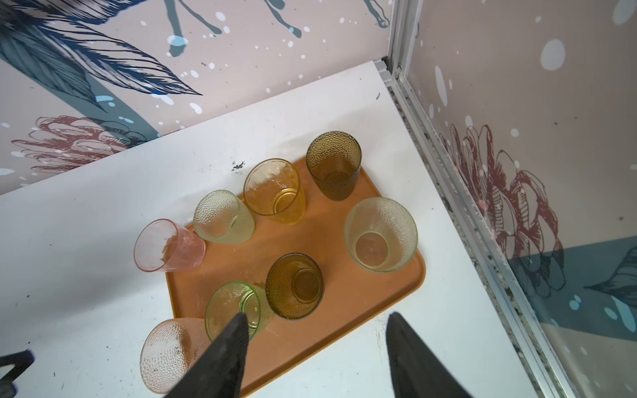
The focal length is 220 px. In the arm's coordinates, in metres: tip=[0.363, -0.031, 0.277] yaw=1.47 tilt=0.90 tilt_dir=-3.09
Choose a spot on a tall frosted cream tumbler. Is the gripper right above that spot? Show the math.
Tall frosted cream tumbler: pixel (377, 236)
Spot straight below the gripper: (349, 306)
Gap right in the picture ≈ 0.049 m
Gap up in the picture ≈ 0.093 m
Picture right, in the arm's axes = (cos(yaw), sin(yaw)) = (cos(1.47), sin(1.47)) = (0.101, 0.995)
Picture up, in the arm's axes = (-sin(yaw), cos(yaw)) = (-0.995, 0.101)
Move = gap right · picture right + gap up · picture up = 0.049 · (0.101, 0.995) + 0.093 · (-0.995, 0.101) = (-0.088, 0.058) m
New position = tip + move = (0.363, -0.031) + (-0.088, 0.058) = (0.275, 0.027) m
Distance to move = √((-0.088)² + 0.058²) = 0.105 m
Lined up (within 0.02 m)? 0.105 ≥ 0.02, so no
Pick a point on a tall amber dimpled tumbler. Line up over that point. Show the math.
Tall amber dimpled tumbler: pixel (268, 181)
Spot straight below the gripper: (349, 306)
Gap right in the picture ≈ -0.115 m
Gap up in the picture ≈ 0.174 m
Picture right, in the arm's axes = (cos(yaw), sin(yaw)) = (cos(1.47), sin(1.47)) = (0.101, 0.995)
Picture up, in the arm's axes = (-sin(yaw), cos(yaw)) = (-0.995, 0.101)
Move = gap right · picture right + gap up · picture up = -0.115 · (0.101, 0.995) + 0.174 · (-0.995, 0.101) = (-0.185, -0.097) m
New position = tip + move = (0.363, -0.031) + (-0.185, -0.097) = (0.178, -0.128) m
Distance to move = √((-0.185)² + (-0.097)²) = 0.209 m
Already lined up (within 0.02 m)? 0.209 ≥ 0.02, so no
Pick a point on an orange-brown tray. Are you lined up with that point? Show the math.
Orange-brown tray: pixel (361, 292)
Spot straight below the gripper: (349, 306)
Gap right in the picture ≈ 0.019 m
Gap up in the picture ≈ 0.018 m
Picture right, in the arm's axes = (cos(yaw), sin(yaw)) = (cos(1.47), sin(1.47)) = (0.101, 0.995)
Picture up, in the arm's axes = (-sin(yaw), cos(yaw)) = (-0.995, 0.101)
Move = gap right · picture right + gap up · picture up = 0.019 · (0.101, 0.995) + 0.018 · (-0.995, 0.101) = (-0.016, 0.021) m
New position = tip + move = (0.363, -0.031) + (-0.016, 0.021) = (0.347, -0.010) m
Distance to move = √((-0.016)² + 0.021²) = 0.026 m
Lined up (within 0.02 m)? 0.026 ≥ 0.02, so no
